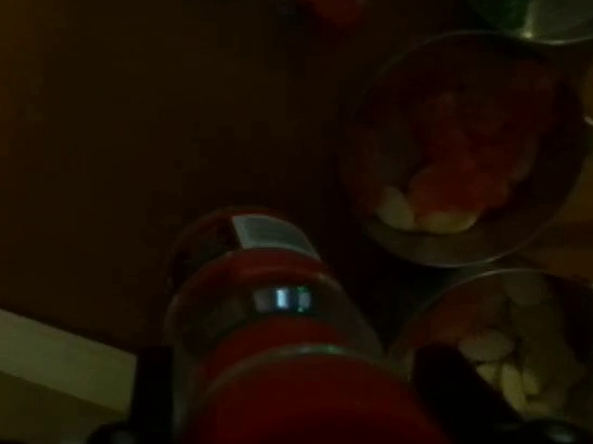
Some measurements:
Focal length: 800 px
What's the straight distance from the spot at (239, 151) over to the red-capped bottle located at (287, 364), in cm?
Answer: 15
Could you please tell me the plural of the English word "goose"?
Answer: Geese
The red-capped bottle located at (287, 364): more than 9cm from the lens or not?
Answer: Yep
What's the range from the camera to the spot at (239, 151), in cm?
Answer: 28
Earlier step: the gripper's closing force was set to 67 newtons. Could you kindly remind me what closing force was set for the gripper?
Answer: 67 newtons
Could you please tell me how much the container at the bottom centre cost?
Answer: Sorry, the photo can't show its price.
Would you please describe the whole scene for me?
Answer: The photo is dimly lit and shows a dark brown surface seen from close up. A jar or bottle with a red top is in the foreground, and round bowls holding pale and reddish pieces are on the right. A lighter strip runs along the lower left.
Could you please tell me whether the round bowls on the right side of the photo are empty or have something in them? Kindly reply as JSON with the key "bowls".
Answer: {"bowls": "have something in them"}
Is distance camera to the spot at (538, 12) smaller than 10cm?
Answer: Nope
